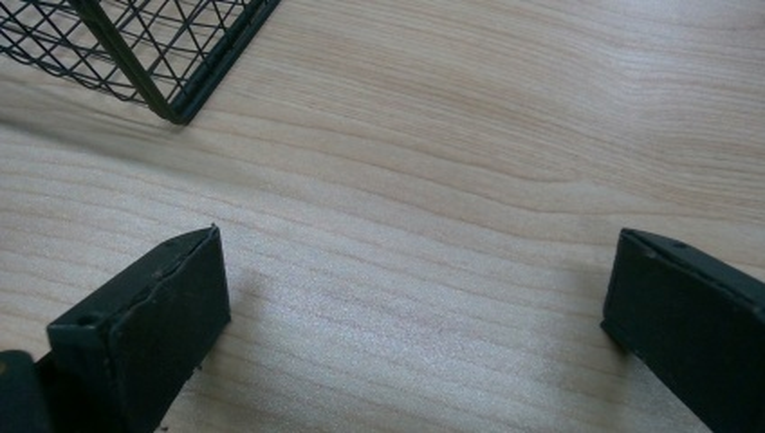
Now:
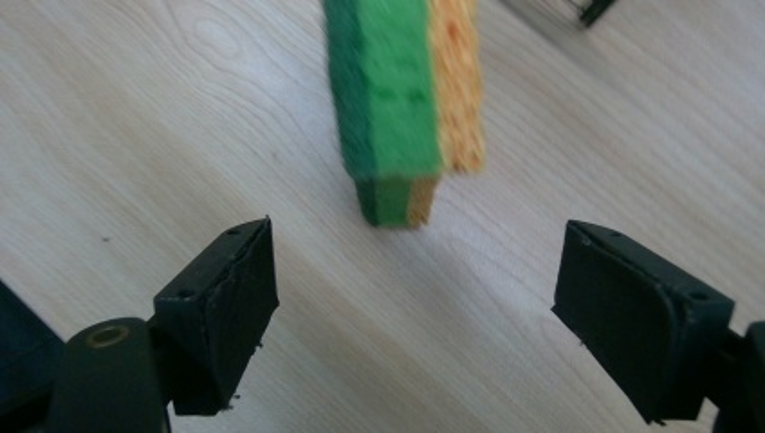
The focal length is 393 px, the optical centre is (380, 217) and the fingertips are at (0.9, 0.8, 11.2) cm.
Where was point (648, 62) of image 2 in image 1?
[306, 136]
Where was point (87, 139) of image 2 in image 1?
out of view
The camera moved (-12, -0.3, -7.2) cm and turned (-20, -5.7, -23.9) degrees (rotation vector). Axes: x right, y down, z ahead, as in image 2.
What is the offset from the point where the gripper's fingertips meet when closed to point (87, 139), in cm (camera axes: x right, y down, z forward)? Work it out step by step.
In image 1: out of view, so can't triangulate
Depth by eye ≈ 16.4 cm
Right of the camera ≈ -12.4 cm
Down from the camera ≈ -3.3 cm
From the fingertips = (right, down, depth) - fingertips = (-12.4, -3.3, 16.4) - (0.9, 0.8, 11.2) = (-13.3, -4.1, 5.2) cm
If I closed now, would that point be between the fingertips? no
